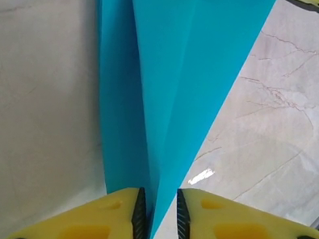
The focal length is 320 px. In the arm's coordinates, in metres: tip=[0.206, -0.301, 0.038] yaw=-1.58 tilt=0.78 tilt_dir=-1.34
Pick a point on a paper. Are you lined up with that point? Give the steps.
Paper: pixel (172, 67)
Spot straight below the gripper: (144, 193)
Offset right in the picture ≈ 0.023 m
Offset up in the picture ≈ 0.035 m
Picture right, in the arm's axes = (cos(yaw), sin(yaw)) = (cos(-1.58), sin(-1.58)) = (-0.009, -1.000)
Picture up, in the arm's axes = (-sin(yaw), cos(yaw)) = (1.000, -0.009)
Move = offset right × picture right + offset up × picture up = 0.023 × (-0.009, -1.000) + 0.035 × (1.000, -0.009) = (0.035, -0.023) m
Target = tip + move = (0.206, -0.301) + (0.035, -0.023) = (0.241, -0.324) m
Length of the move = √(0.035² + (-0.023)²) = 0.042 m
Lined up (within 0.02 m)? 0.042 ≥ 0.02, so no
